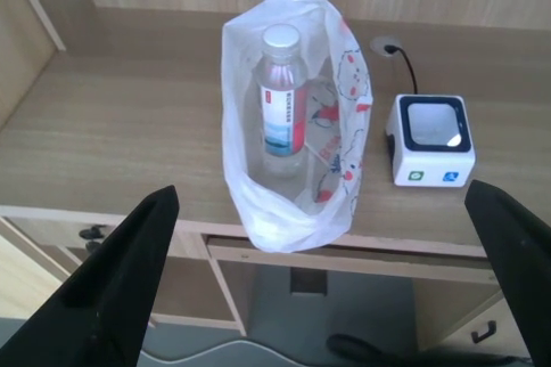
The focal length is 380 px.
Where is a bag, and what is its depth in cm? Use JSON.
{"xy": [294, 222], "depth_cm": 39.7}
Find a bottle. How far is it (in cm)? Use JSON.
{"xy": [281, 72], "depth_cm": 37.4}
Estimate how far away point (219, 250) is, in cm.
57.8
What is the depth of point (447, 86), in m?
0.61
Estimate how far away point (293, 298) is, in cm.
114.0
